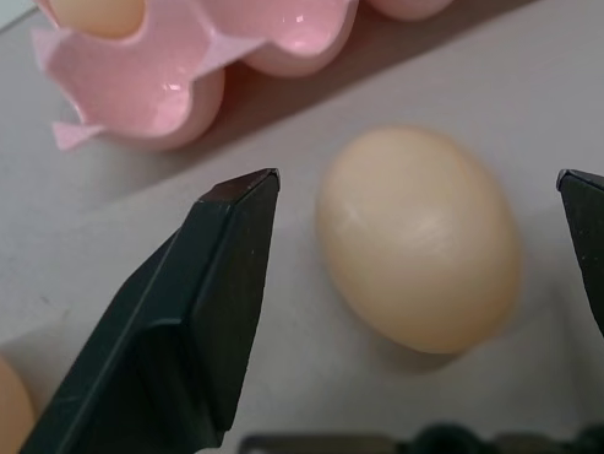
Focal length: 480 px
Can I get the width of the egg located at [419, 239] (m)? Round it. It's about 0.04 m across.
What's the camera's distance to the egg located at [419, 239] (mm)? Depth: 84 mm.
